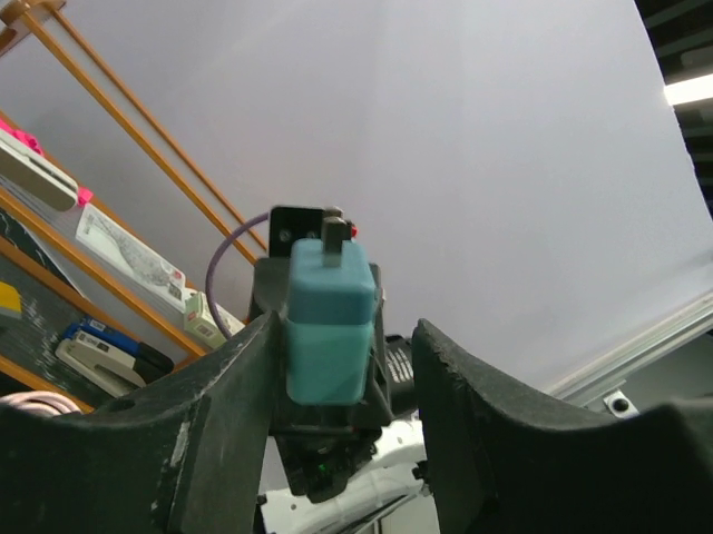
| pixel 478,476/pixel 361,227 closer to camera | pixel 478,476 |
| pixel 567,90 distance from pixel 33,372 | 85.1 cm |
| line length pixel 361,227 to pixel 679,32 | 210.2 cm |
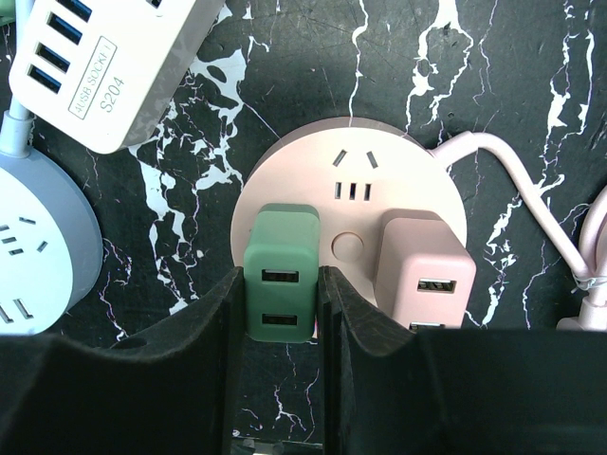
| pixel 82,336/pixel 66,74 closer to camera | pixel 66,74 |
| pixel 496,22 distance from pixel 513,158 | 6.0 cm |
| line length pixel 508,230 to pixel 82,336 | 26.1 cm |
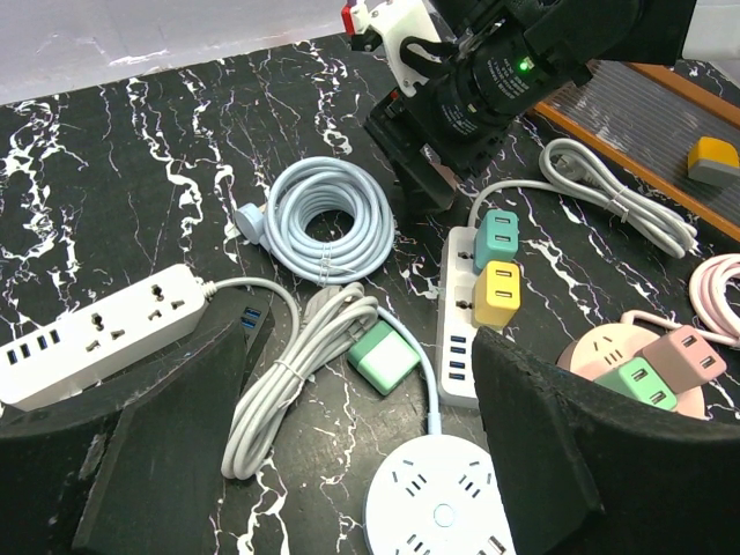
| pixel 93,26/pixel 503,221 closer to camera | pixel 503,221 |
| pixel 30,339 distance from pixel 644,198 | 55.3 cm |
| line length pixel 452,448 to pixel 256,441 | 14.3 cm |
